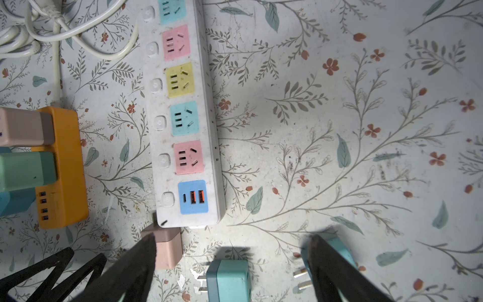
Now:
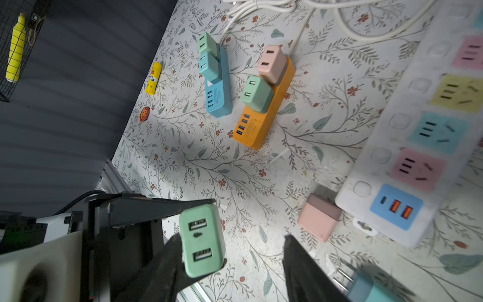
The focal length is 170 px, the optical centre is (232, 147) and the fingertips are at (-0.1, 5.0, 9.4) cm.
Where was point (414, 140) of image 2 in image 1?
[176, 133]
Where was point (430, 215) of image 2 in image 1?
[213, 188]
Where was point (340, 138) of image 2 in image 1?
[145, 157]
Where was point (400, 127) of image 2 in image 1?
[162, 128]
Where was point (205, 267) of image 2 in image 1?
out of view
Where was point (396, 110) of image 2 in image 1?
[153, 115]
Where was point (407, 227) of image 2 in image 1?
[207, 208]
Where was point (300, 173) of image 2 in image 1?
[134, 211]
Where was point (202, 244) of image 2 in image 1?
out of view
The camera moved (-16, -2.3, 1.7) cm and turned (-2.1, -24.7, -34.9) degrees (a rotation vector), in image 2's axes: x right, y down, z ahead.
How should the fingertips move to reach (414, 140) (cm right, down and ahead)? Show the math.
Match in image 1: (176, 133)
Lens distortion: small
Corrected for the turn = (176, 133) rotated by (2.1, 24.7, 34.9) degrees = (266, 120)
Disparity in x = 266 - 414 = -148 px
Pixels from centre = 266 - 232 = 34 px
Depth = (focal length · move right - pixels from centre · move ahead) / disparity = (170 · (-16) - 34 · 1.7) / (-148) = (-2720 - 57.8) / (-148) = -2777.8 / (-148) = 18.8 cm
Right of the camera ≈ 20.3 cm
Down from the camera ≈ -0.7 cm
Offset = (right, down, depth) - fingertips = (20.3, -0.7, 18.8) - (-0.1, 5.0, 9.4) = (20.4, -5.7, 9.4) cm
Would the fingertips close on that exact spot? no
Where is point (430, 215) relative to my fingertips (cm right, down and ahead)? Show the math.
Match in image 1: (213, 188)
Lens distortion: small
Corrected for the turn = (213, 188) rotated by (2.1, 24.7, 34.9) degrees = (264, 186)
Disparity in x = 264 - 430 = -166 px
Pixels from centre = 264 - 232 = 32 px
Depth = (focal length · move right - pixels from centre · move ahead) / disparity = (170 · (-16) - 32 · 1.7) / (-166) = (-2720 - 54.4) / (-166) = -2774.4 / (-166) = 16.7 cm
Right of the camera ≈ 19.6 cm
Down from the camera ≈ 6.3 cm
Offset = (right, down, depth) - fingertips = (19.6, 6.3, 16.7) - (-0.1, 5.0, 9.4) = (19.7, 1.3, 7.3) cm
Would the fingertips close on that exact spot? no
